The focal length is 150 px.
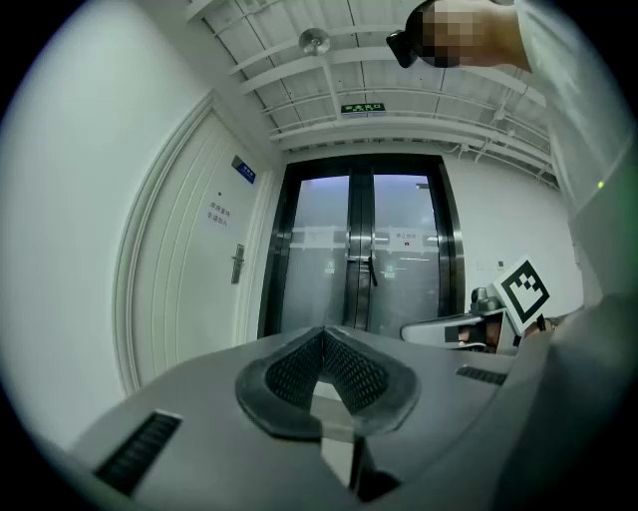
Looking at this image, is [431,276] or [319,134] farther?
[319,134]

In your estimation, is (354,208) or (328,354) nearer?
(328,354)

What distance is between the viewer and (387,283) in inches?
49.99

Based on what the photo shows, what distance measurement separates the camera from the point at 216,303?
993mm

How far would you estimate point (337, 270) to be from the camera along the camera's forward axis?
1.440m

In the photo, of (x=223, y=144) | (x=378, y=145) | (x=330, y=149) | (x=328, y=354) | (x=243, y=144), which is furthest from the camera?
(x=330, y=149)

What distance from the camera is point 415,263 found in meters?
1.238

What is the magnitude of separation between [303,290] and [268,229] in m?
0.751

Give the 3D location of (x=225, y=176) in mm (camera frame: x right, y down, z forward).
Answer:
(-736, -617, 1000)

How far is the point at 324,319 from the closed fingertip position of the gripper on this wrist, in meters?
1.390

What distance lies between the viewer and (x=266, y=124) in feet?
4.284

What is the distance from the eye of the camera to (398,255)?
1.300 m

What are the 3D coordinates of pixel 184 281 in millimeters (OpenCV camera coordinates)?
(-848, 176, 759)

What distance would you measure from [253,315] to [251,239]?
0.745 m

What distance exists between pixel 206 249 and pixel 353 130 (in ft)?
5.733

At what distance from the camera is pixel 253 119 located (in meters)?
1.115

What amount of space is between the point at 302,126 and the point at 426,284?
82.32 inches

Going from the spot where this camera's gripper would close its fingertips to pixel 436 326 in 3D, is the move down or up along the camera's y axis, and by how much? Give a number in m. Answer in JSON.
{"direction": "down", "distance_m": 0.032}

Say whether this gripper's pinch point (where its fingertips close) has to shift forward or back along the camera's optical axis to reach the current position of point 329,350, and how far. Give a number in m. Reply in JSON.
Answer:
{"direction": "back", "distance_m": 0.022}

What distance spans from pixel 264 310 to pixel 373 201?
5.212 ft

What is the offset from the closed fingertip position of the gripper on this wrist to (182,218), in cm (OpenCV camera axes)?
(-84.9, -27.7, 62.1)

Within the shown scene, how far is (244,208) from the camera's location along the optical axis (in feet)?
4.068

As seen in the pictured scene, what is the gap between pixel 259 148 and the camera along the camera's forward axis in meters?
1.289

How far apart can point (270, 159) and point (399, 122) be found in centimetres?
137.3

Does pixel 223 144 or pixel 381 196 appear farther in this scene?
pixel 381 196

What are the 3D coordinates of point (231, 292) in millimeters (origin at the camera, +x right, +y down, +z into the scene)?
(-732, 326, 1141)

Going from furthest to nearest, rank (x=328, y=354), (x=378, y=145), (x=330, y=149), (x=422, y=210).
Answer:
(x=330, y=149) → (x=378, y=145) → (x=422, y=210) → (x=328, y=354)
